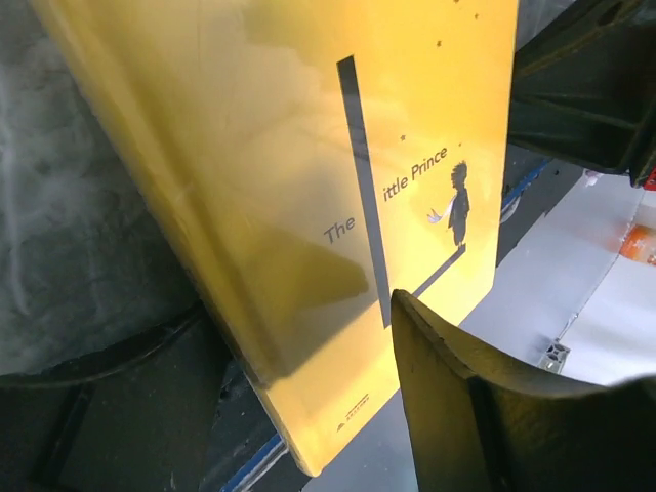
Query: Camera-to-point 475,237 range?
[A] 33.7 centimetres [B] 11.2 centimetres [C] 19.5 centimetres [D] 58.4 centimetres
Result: C
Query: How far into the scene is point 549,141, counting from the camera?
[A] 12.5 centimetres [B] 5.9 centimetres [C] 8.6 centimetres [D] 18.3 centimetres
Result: D
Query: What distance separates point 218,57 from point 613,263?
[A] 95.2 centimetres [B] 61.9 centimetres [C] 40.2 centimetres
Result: A
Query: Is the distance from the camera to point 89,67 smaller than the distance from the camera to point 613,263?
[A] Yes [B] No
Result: A
